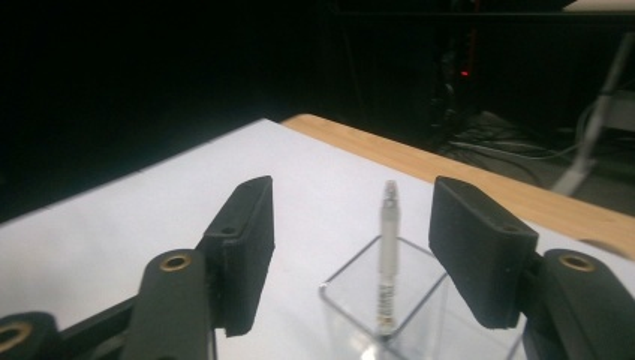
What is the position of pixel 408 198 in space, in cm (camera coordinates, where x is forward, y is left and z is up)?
(39.4, -10.9, -2.3)

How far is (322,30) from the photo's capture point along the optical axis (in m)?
1.363

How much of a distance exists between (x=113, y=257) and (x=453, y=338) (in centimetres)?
35.2

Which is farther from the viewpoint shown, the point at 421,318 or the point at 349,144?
the point at 349,144

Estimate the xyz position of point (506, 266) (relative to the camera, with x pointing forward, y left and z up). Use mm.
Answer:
(69, -40, -18)

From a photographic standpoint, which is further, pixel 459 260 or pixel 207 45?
pixel 207 45

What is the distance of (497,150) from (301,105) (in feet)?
3.753

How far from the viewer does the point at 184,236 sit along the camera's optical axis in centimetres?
38.0

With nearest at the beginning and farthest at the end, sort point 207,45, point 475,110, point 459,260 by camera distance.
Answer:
point 459,260 → point 207,45 → point 475,110

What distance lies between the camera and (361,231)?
0.355 m

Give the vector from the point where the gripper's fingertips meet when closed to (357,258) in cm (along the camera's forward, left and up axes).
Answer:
(7.5, -1.4, -3.9)

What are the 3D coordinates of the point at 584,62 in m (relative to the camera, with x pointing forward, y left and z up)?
(1.342, -1.109, 0.489)

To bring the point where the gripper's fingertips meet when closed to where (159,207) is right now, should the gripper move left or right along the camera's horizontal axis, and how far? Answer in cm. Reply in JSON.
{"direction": "left", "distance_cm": 22.1}

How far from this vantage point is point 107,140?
35.51 inches

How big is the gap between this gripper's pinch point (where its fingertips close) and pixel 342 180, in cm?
33.2

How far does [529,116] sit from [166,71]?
1.649 metres

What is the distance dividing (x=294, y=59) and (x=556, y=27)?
86.2cm

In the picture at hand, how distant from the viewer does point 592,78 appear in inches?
52.93

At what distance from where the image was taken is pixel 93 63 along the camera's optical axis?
2.752ft

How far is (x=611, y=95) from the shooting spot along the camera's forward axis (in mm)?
1247

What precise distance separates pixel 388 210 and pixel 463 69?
198.2 centimetres

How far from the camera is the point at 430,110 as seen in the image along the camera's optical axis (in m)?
1.616

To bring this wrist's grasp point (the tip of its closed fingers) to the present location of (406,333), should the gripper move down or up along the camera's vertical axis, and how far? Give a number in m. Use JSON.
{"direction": "down", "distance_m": 0.068}

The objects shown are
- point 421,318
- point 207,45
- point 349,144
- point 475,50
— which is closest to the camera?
point 421,318

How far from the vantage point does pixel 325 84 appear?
1.457 meters

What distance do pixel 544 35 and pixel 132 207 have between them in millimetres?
1740

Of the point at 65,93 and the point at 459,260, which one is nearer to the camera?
the point at 459,260
